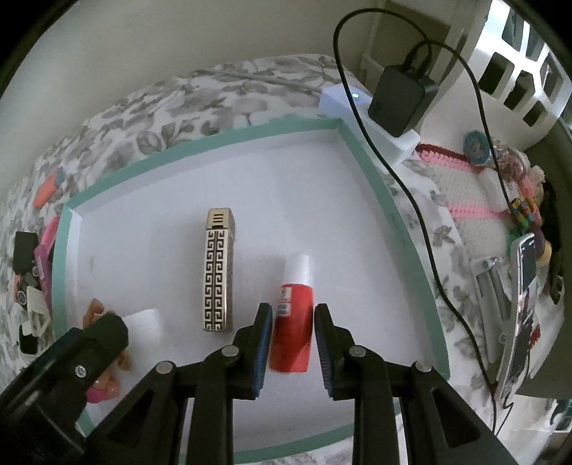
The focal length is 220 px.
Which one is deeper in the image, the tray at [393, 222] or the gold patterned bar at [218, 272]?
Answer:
the tray
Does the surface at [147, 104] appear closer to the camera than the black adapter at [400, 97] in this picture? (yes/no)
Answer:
no
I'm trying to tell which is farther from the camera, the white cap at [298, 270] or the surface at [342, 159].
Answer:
the surface at [342, 159]
